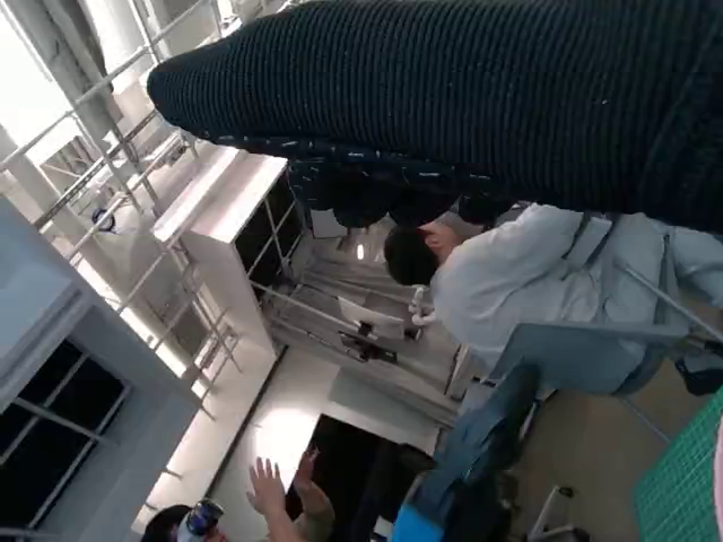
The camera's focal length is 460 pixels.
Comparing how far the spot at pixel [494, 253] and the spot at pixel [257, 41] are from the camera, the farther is the spot at pixel [494, 253].
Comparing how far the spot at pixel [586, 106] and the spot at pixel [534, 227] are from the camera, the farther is the spot at pixel [534, 227].
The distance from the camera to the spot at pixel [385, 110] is 7.3cm.
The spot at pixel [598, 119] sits 6.1cm from the camera.
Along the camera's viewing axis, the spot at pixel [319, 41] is 7.5cm out.
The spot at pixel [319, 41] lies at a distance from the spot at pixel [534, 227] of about 103.4cm.
